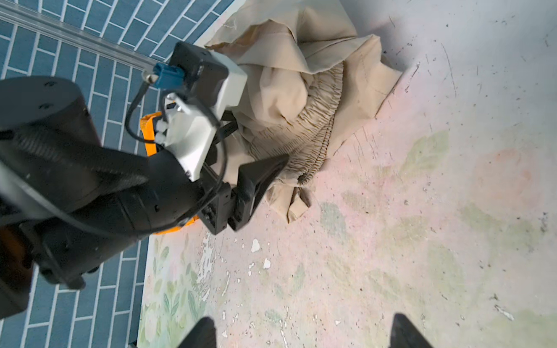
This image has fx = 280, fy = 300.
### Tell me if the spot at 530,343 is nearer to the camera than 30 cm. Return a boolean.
true

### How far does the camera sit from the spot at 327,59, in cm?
~25 cm

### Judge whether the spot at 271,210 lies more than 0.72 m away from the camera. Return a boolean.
false

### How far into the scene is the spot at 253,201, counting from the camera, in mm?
~267 mm

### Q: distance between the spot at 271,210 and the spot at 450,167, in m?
~0.23 m

